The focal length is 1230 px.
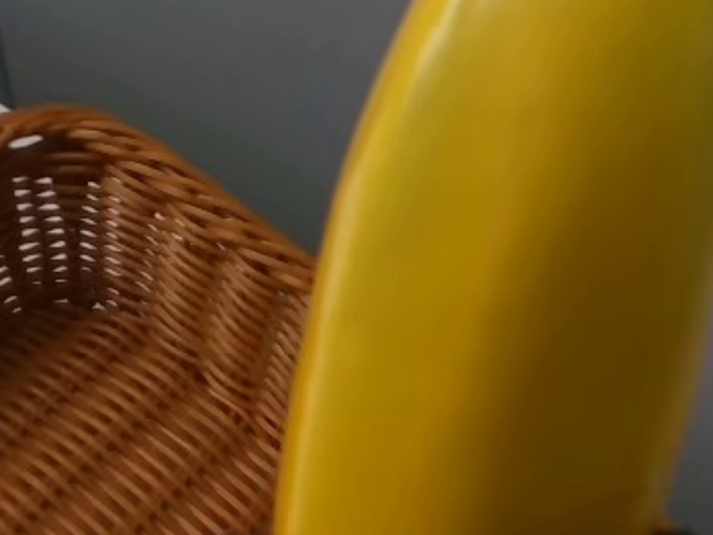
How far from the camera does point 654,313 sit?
0.091 metres

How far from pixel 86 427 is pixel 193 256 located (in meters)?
0.064

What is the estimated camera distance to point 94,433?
39.4 cm

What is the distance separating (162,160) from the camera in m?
0.391

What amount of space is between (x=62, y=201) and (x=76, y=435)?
7.6cm

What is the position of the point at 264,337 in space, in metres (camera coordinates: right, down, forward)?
(-0.029, 0.022, 0.387)

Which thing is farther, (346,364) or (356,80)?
(356,80)

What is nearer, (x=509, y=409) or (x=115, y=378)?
(x=509, y=409)

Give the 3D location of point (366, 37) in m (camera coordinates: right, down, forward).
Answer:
(0.005, -0.100, 0.538)

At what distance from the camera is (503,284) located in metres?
0.088

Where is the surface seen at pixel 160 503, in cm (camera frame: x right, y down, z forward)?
(-6.0, 7.2, 38.0)

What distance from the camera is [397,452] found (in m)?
0.093

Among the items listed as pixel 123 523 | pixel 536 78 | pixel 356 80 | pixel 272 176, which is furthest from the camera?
pixel 272 176

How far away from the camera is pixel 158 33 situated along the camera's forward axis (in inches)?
24.64

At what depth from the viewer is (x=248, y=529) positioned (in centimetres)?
37.9

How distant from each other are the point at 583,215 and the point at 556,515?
2.4cm

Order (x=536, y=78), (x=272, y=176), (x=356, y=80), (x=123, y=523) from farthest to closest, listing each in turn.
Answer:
(x=272, y=176)
(x=356, y=80)
(x=123, y=523)
(x=536, y=78)

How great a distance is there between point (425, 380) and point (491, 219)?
0.013 metres

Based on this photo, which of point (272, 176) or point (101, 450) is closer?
point (101, 450)

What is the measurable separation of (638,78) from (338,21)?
18.45 inches

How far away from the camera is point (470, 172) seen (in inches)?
3.41

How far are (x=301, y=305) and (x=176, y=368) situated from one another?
2.30 inches

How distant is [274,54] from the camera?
58.0 centimetres
